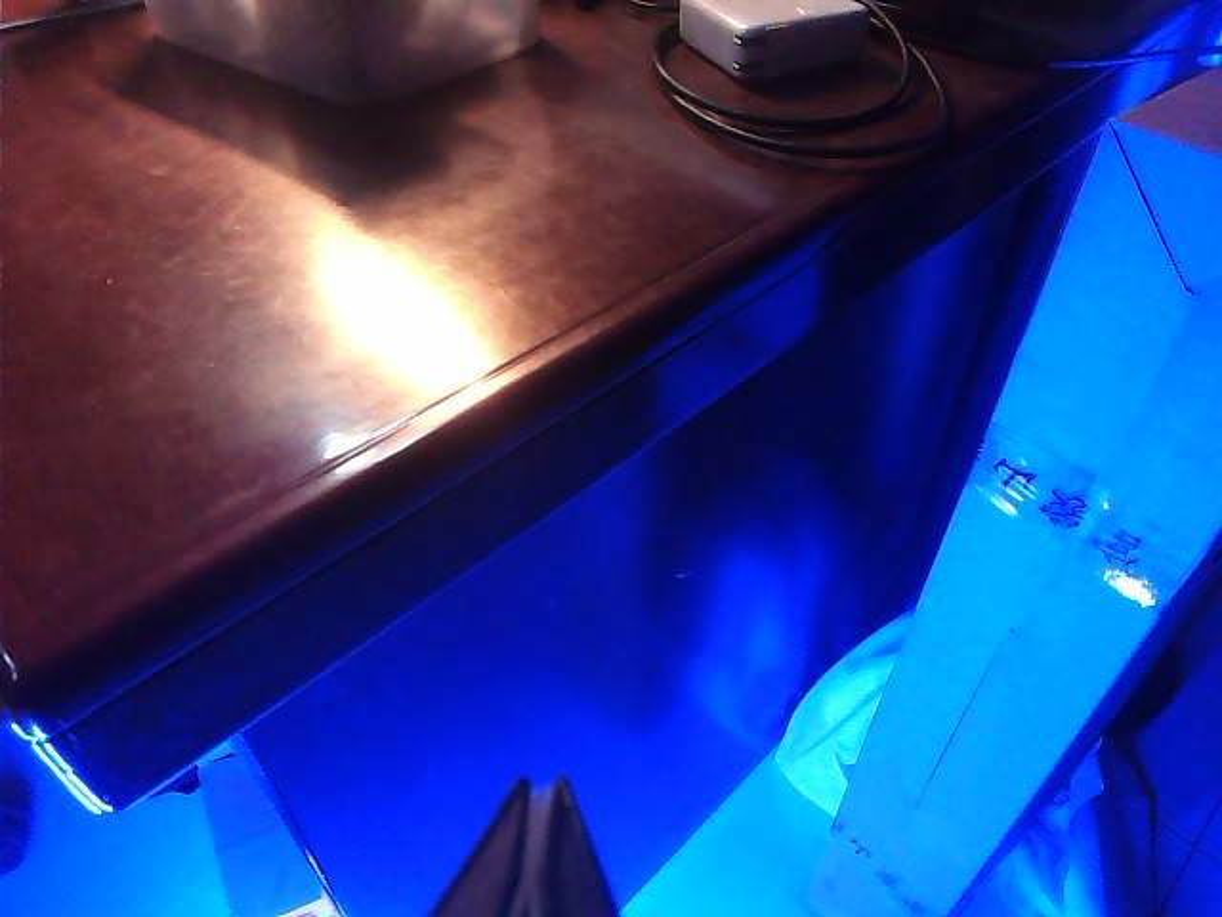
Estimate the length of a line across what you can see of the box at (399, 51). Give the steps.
True size ≈ 19.4 cm
Endpoints: (191, 51), (522, 51)
Size in pixels = 522 - 191 = 331 px
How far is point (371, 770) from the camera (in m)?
0.443
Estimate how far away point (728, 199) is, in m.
0.371
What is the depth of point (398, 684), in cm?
42.1
